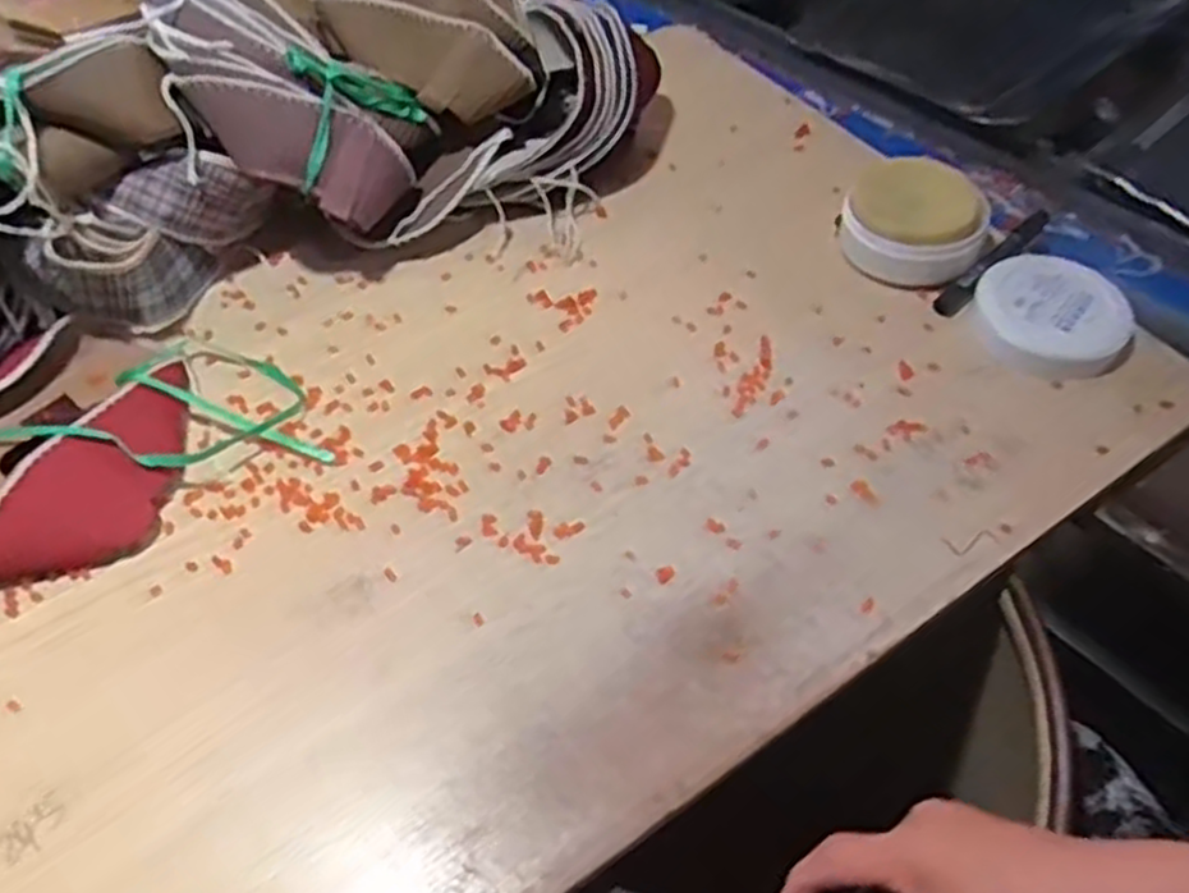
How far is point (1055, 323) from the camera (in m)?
0.618
